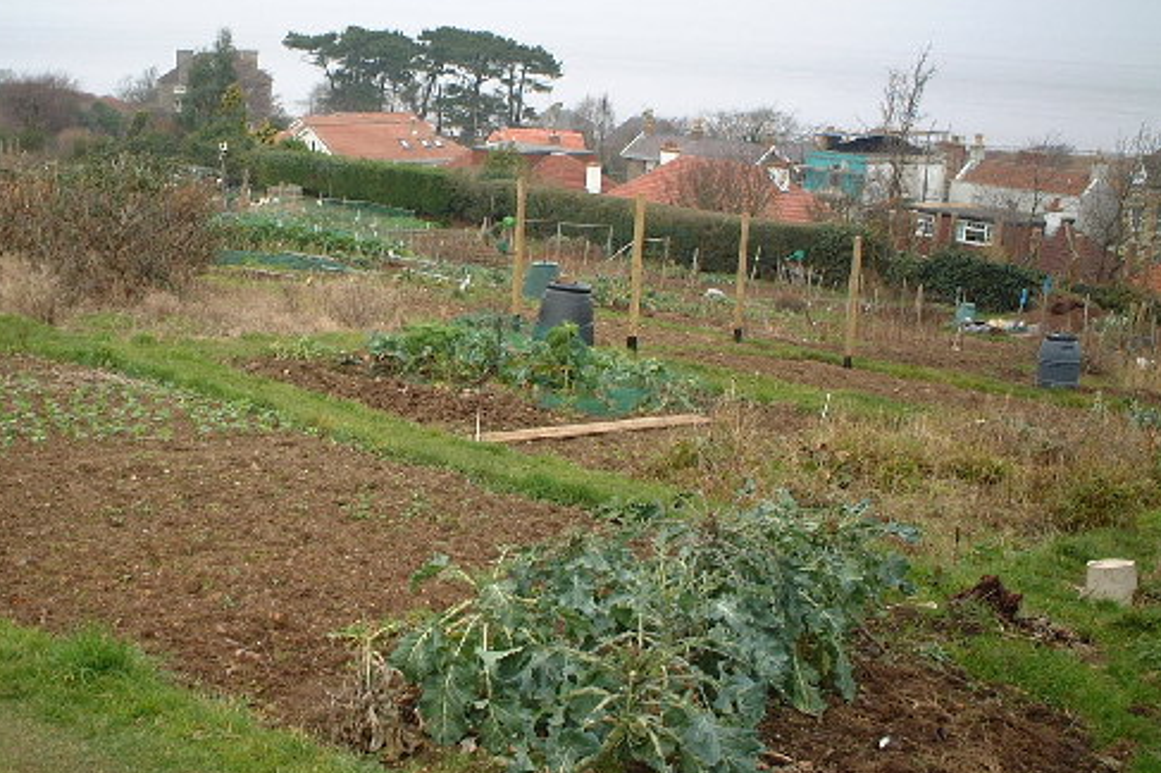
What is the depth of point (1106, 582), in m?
8.012
